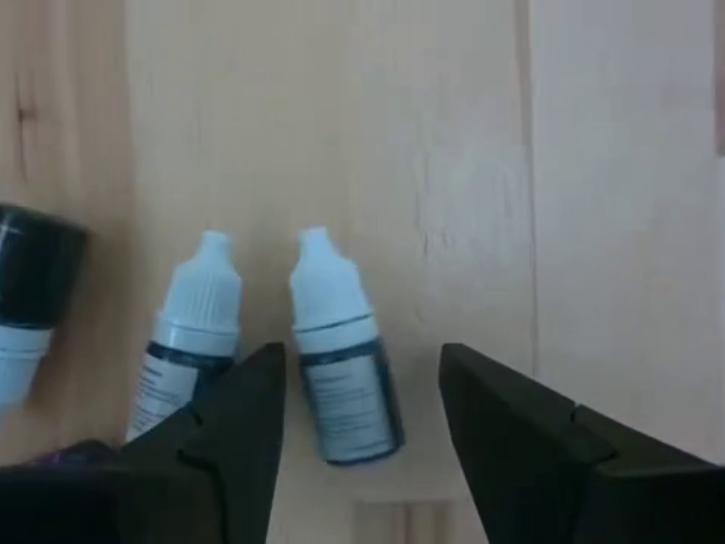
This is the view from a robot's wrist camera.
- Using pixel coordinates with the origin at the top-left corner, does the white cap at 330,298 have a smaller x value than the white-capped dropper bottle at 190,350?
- No
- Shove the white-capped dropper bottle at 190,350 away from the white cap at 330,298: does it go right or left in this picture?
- Left
